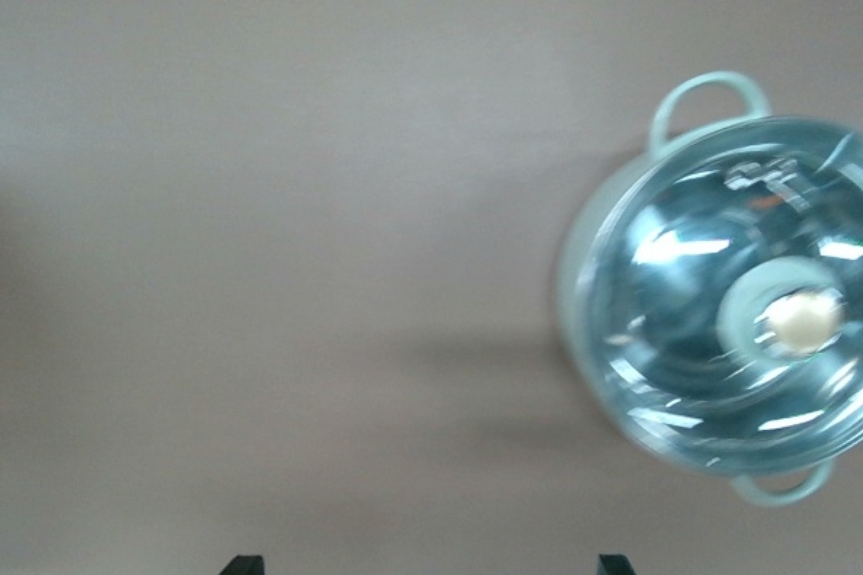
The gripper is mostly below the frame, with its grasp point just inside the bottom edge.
TCP to the pot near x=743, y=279 along tool axis: 19 centimeters
Aim at the pot image vertical direction: Up
TCP lateral offset to the pot: 18 centimeters right
